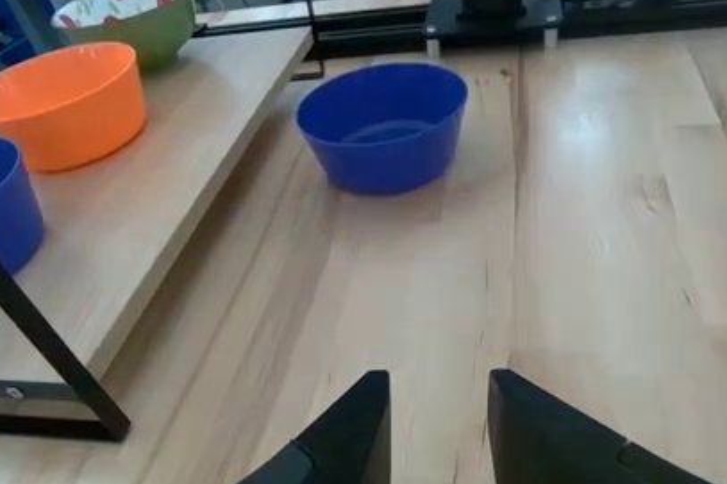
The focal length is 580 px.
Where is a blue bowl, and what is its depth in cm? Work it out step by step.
Position in the image: (379, 115)
Edge pixels: (300, 128), (459, 128)
Size in pixels = 459 - 300 = 159 px
True size ≈ 11.3 cm
Distance = focal length * true size / size in pixels = 580 * 11.3 / 159 = 41.2 cm
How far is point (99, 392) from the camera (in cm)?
26.2
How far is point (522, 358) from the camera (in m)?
0.28
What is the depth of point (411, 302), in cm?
32.0
